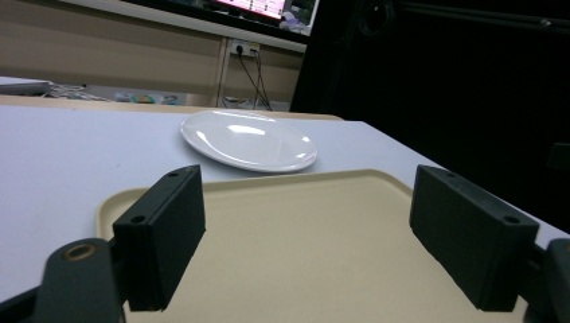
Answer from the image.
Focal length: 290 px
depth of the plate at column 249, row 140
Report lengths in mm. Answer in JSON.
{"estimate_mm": 454}
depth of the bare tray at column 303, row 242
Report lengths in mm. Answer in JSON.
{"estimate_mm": 278}
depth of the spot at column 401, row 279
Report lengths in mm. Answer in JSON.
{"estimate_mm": 270}
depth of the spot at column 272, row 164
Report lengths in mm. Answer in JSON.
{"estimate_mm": 400}
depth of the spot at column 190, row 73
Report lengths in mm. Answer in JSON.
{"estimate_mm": 1542}
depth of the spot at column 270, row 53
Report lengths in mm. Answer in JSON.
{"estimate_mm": 1725}
